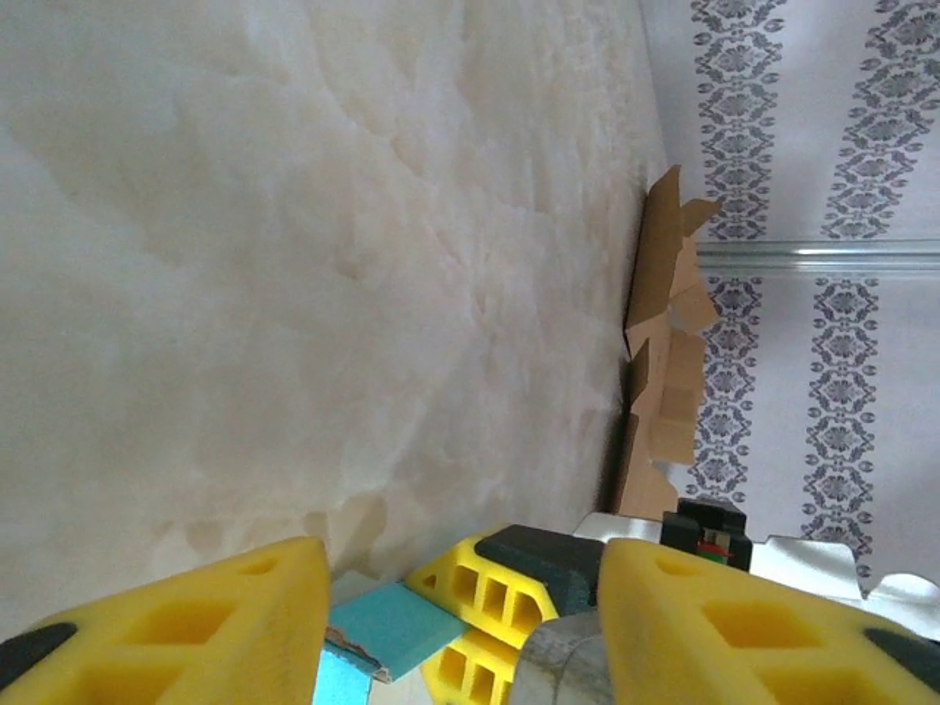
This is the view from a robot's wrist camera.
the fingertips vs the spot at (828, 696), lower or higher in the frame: higher
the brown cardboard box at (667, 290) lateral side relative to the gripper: right
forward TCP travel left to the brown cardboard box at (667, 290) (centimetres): 36.4
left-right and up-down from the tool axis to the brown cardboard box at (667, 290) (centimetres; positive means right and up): [16.0, -8.0]
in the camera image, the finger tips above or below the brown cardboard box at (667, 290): below
